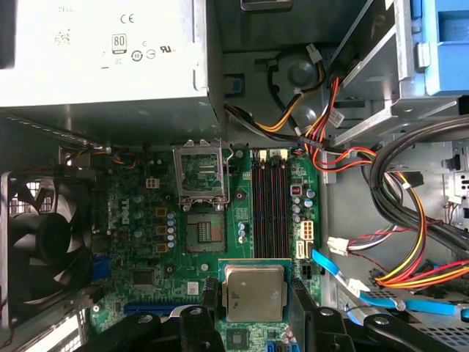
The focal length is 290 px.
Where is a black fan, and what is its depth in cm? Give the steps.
Location: (46, 262)
Edge pixels: (46, 175), (46, 308)
Apparent size = 308 - 175 = 133 px
True size ≈ 9.6 cm
Depth = focal length × true size / apparent size = 290 × 9.6 / 133 = 20.9 cm
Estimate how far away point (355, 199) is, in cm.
31.0
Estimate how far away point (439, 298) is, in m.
0.262
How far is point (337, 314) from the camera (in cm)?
10.8
